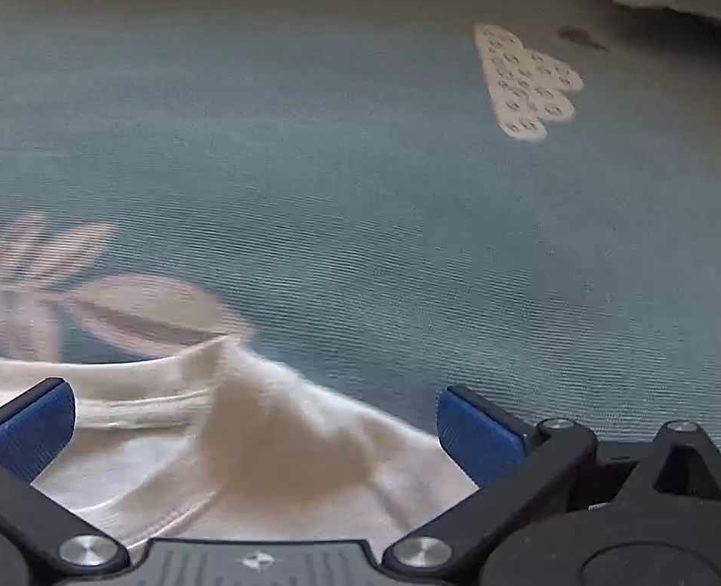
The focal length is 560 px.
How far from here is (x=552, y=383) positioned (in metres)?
0.172

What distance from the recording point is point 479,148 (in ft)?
0.777

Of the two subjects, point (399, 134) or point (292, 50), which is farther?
point (292, 50)

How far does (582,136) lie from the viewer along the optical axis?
0.253m

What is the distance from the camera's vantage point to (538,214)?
0.216 metres

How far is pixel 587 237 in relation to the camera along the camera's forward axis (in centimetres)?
21.2

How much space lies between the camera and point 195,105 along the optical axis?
0.792 ft

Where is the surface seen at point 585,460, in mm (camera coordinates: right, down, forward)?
(37, 27, 84)

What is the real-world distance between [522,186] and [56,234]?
0.605 ft

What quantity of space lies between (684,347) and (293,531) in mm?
150

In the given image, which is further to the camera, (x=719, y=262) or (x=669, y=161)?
(x=669, y=161)

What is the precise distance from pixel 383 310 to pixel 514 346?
0.145 feet

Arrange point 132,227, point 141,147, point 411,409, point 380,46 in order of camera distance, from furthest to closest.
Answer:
point 380,46
point 141,147
point 132,227
point 411,409

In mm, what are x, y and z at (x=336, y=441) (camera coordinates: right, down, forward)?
(-5, 38, 142)

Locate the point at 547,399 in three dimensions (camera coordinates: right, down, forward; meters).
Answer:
(0.059, 0.033, 0.168)

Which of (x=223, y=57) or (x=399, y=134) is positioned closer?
(x=399, y=134)

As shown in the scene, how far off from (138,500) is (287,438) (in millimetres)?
43

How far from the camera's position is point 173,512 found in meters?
0.132

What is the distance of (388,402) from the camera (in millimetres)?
163

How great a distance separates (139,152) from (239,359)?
11.5 centimetres

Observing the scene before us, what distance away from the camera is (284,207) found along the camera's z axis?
0.205 metres

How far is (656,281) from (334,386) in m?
0.134

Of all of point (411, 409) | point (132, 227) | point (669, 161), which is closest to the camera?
point (411, 409)
